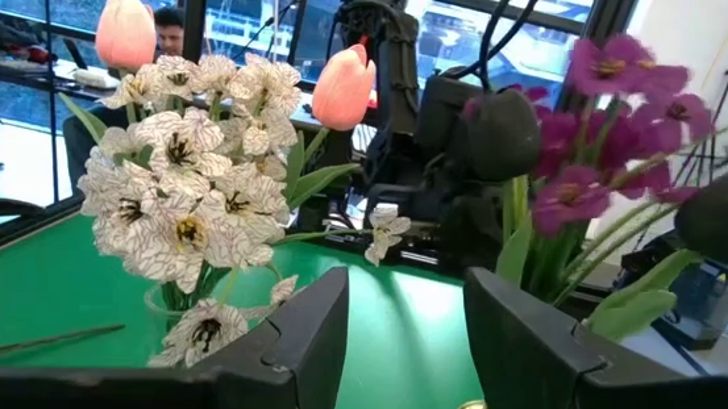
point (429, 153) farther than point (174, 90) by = 151 mm
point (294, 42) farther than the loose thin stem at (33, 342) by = 588 mm
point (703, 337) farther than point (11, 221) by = 2041 mm
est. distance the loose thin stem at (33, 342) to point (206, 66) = 379 mm
